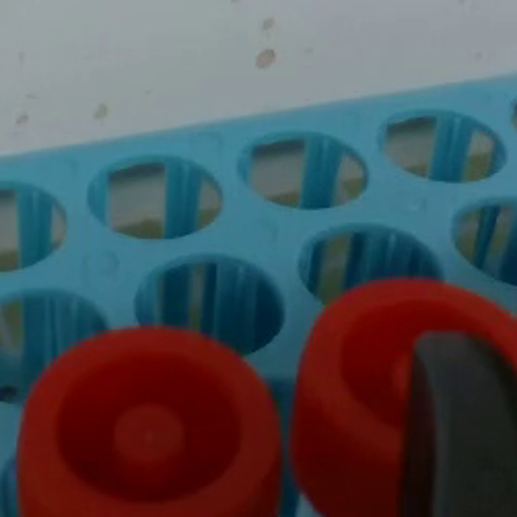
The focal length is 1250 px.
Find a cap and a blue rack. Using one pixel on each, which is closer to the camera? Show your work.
Cap: at (149, 433), depth ~ 14.4 cm
Blue rack: at (221, 231), depth ~ 25.1 cm
Depths: 14.4 < 25.1
Closer: cap
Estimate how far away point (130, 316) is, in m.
0.234
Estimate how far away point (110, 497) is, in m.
0.136
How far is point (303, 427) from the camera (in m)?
0.154
